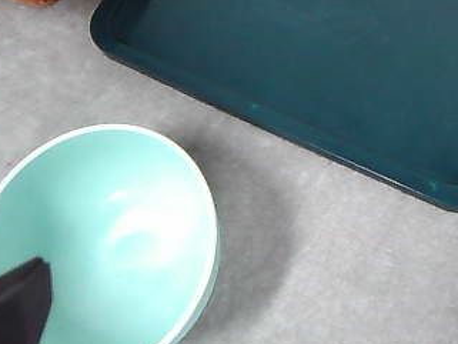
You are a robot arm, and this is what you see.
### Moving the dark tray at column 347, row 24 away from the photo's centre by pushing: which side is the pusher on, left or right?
Left.

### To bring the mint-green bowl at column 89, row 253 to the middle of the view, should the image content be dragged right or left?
Right.

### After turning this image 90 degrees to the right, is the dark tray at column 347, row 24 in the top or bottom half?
Bottom.

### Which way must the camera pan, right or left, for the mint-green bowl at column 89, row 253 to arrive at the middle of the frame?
Left.

